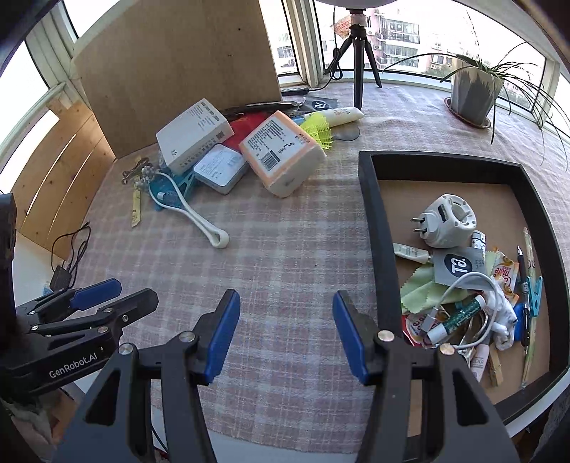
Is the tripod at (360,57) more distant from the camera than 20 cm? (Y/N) Y.
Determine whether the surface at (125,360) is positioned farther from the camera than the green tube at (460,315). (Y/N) N.
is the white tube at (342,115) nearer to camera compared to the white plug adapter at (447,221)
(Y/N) N.
